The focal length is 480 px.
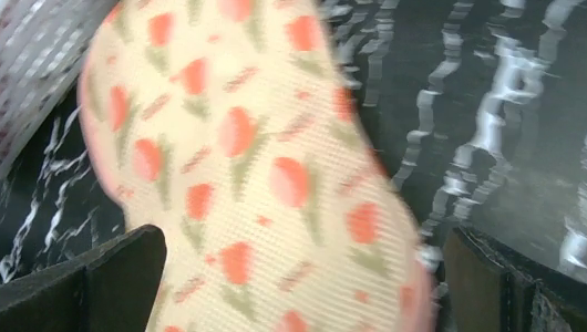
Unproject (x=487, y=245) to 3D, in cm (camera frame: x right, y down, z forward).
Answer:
(5.0, 2.0, 11.8)

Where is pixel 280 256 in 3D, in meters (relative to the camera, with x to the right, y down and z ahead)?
(-0.006, 0.047, 0.252)

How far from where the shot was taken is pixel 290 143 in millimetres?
267

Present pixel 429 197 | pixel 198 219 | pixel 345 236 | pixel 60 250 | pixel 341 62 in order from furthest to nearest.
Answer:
pixel 60 250 → pixel 341 62 → pixel 198 219 → pixel 429 197 → pixel 345 236

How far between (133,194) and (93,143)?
52 mm

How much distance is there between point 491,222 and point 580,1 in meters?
0.123

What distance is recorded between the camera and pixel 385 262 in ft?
0.726

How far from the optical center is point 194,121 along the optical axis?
29.6 cm

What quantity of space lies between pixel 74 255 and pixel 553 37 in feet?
1.205

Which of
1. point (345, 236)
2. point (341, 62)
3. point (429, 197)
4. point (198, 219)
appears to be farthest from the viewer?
point (341, 62)

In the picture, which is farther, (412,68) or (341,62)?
(341,62)

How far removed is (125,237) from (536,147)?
19.9cm

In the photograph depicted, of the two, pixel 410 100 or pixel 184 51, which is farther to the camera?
pixel 184 51

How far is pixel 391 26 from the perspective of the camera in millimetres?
288

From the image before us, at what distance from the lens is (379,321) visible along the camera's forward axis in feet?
0.705

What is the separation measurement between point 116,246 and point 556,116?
212mm

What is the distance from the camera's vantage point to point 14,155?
43.6 centimetres

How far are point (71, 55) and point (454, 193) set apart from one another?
1.039ft

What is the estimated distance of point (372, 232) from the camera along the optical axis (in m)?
0.229

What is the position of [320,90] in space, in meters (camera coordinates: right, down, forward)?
(0.016, -0.042, 0.266)

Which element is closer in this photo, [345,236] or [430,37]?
[345,236]

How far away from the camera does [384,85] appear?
0.283 metres

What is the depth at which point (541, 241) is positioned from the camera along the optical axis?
0.224 m
